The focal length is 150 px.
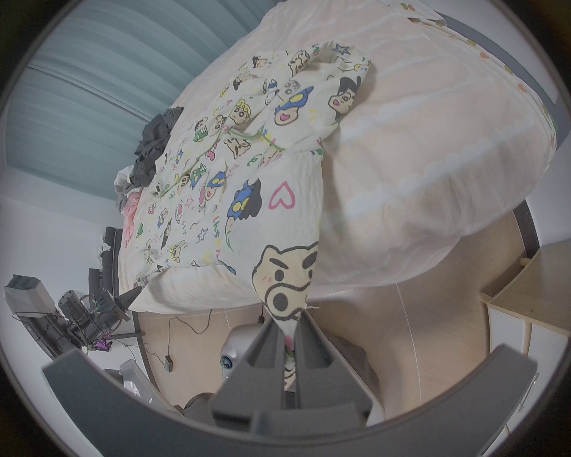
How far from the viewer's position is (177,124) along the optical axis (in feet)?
1.610

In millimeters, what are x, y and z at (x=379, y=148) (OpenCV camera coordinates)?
(87, -74, 119)

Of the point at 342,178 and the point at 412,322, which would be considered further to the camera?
the point at 412,322

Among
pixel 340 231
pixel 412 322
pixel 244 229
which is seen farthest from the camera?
pixel 412 322

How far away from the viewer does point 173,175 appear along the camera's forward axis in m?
0.330

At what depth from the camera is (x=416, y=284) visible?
0.390 meters

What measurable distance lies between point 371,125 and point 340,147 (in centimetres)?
4.1

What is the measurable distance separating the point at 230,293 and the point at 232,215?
0.143m

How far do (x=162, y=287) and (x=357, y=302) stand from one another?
1.920 ft

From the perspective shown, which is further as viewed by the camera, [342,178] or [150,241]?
[150,241]

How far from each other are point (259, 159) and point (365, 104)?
13.1 cm

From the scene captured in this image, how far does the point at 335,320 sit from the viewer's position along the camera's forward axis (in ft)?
1.612

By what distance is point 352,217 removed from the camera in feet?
0.424

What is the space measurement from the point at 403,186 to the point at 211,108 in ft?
1.403

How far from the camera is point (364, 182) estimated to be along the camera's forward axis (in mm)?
123

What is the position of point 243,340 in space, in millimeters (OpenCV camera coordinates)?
(-121, 321, 374)

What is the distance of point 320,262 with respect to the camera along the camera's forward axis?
0.494 ft

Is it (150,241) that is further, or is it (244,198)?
(150,241)

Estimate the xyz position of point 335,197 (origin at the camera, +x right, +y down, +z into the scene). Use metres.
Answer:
(0.045, -0.028, 0.132)

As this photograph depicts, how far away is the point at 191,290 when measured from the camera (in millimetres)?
247

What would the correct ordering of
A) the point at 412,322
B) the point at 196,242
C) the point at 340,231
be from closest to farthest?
1. the point at 340,231
2. the point at 196,242
3. the point at 412,322

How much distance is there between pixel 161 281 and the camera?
0.977 ft

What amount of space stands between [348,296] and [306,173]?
523mm
